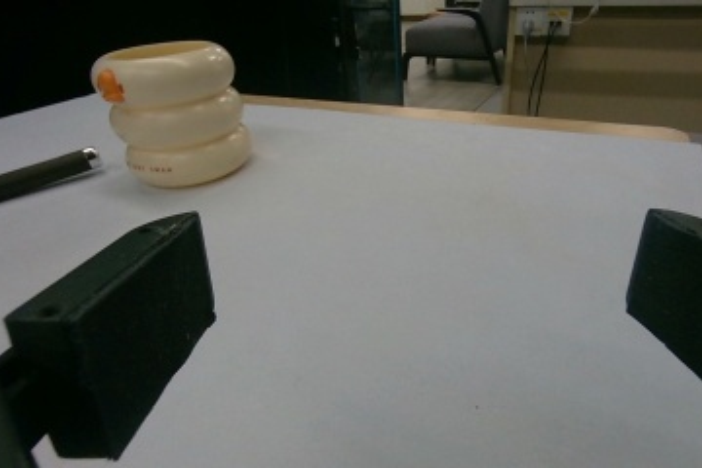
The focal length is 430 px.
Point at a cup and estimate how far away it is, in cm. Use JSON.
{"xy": [172, 112], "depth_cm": 31.3}
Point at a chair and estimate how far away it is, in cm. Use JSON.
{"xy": [455, 34], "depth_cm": 316.2}
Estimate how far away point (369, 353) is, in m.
0.187
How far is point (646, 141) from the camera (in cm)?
36.4
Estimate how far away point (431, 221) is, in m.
0.279
